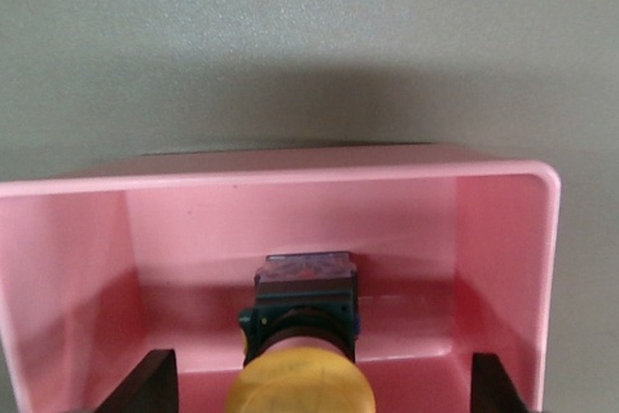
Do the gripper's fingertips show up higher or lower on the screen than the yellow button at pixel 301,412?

higher

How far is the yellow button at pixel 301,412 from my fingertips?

0.039 m

